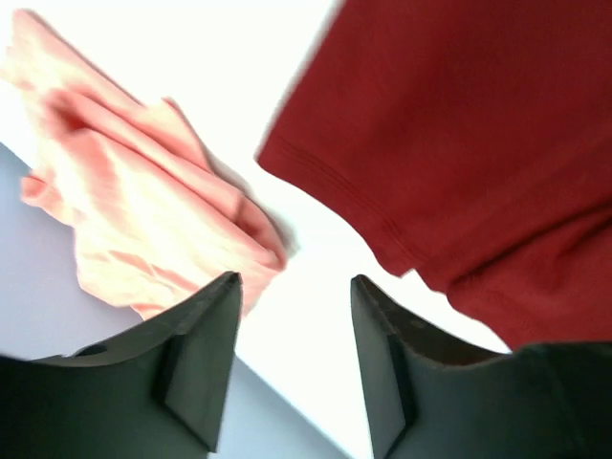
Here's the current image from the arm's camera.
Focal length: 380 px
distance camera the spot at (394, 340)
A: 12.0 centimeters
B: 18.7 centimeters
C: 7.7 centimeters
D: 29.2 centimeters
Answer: C
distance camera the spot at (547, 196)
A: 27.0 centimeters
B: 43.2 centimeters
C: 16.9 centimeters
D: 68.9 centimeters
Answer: C
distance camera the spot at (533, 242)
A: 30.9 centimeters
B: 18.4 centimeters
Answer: B
